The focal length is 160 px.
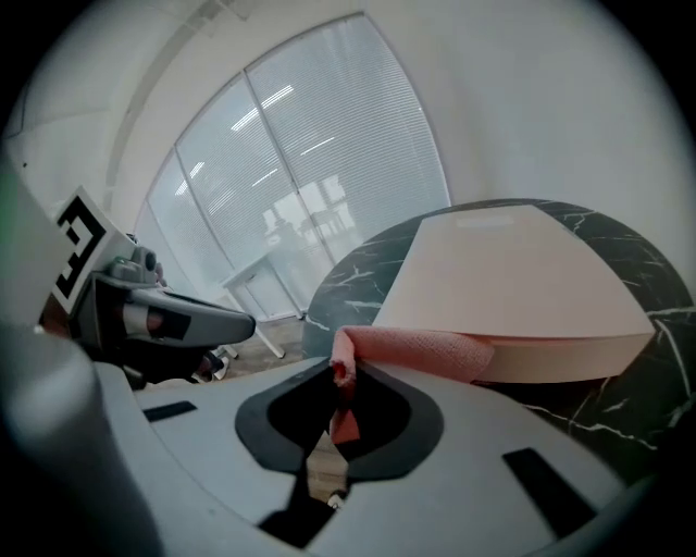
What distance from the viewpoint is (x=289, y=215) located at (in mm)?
1288

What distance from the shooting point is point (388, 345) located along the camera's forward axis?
10.1 centimetres

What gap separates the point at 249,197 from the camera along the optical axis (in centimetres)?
123.8

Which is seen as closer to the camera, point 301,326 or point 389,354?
point 389,354

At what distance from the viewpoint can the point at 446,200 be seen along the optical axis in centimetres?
108.2

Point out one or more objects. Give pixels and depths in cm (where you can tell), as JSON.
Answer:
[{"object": "cloth", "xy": [420, 349]}, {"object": "worktop", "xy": [351, 285], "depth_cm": 35.3}]

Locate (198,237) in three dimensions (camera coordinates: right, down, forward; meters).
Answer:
(-1.726, -0.454, 1.495)

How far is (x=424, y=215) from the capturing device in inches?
23.25

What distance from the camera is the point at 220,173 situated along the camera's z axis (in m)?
1.140

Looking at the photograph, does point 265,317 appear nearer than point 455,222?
No

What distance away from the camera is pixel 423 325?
0.397ft

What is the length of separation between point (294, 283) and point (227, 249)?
82.8 cm

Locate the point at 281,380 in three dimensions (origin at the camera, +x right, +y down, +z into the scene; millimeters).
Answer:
(-32, 50, 69)

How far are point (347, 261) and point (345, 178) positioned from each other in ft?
3.026

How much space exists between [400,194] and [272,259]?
1.270m

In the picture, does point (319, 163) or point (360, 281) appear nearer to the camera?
point (360, 281)

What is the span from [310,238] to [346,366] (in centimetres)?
137.5

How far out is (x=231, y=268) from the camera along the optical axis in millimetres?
1623
